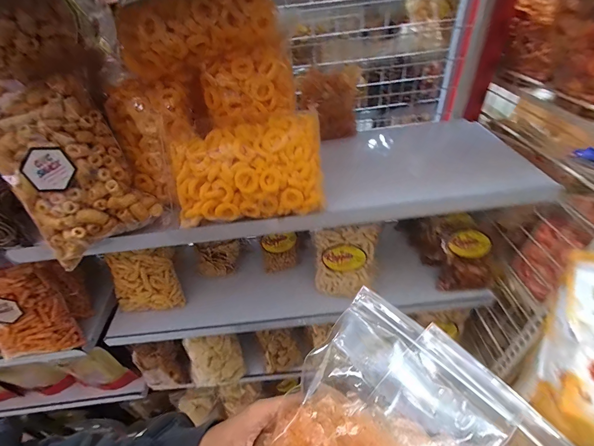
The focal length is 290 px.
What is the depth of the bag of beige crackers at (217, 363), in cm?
83.0
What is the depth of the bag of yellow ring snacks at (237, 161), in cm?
43.5
